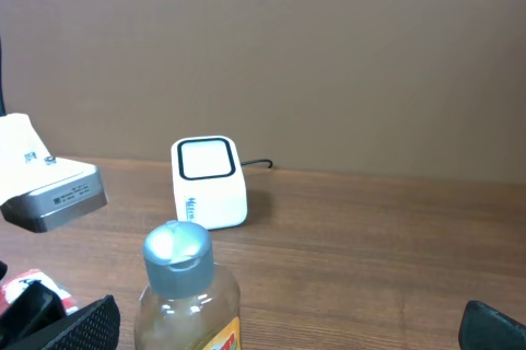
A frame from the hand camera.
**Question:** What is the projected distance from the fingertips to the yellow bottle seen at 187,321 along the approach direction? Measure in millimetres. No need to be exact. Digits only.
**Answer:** 50

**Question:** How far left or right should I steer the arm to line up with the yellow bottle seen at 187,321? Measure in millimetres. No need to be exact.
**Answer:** 47 to the left

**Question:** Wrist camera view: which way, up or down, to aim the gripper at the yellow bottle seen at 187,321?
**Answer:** down

